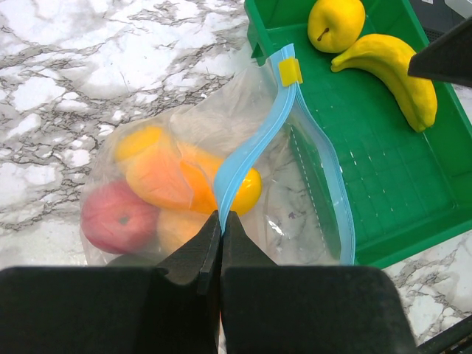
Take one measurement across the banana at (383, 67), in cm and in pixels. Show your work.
Real size ≈ 13.9 cm
Endpoints: (353, 45), (436, 105)
Apparent size = sqrt((436 - 353)^2 + (105 - 45)^2) = 102 px
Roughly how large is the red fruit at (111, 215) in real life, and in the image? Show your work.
Real size ≈ 7.1 cm
Endpoints: (88, 196), (145, 243)
Apparent size = sqrt((145 - 88)^2 + (243 - 196)^2) = 74 px
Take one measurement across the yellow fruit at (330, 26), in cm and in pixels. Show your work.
Real size ≈ 7.3 cm
Endpoints: (307, 26), (362, 26)
Apparent size = 362 - 307 = 55 px
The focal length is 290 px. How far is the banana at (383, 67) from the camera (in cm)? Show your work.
Depth = focal length * real size / apparent size = 290 * 13.9 / 102 = 39.5 cm
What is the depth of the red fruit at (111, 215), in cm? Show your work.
Depth = focal length * real size / apparent size = 290 * 7.1 / 74 = 27.8 cm
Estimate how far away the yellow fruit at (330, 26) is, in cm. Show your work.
Depth = focal length * real size / apparent size = 290 * 7.3 / 55 = 38.5 cm
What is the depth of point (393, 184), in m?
0.409
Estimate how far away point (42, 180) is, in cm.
32.6
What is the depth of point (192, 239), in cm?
10.3
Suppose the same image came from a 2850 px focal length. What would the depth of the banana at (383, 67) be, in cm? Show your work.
Depth = focal length * real size / apparent size = 2850 * 13.9 / 102 = 388.4 cm
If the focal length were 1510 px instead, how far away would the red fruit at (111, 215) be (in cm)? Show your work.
Depth = focal length * real size / apparent size = 1510 * 7.1 / 74 = 144.9 cm
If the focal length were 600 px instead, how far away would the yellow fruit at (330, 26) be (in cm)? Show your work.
Depth = focal length * real size / apparent size = 600 * 7.3 / 55 = 79.6 cm
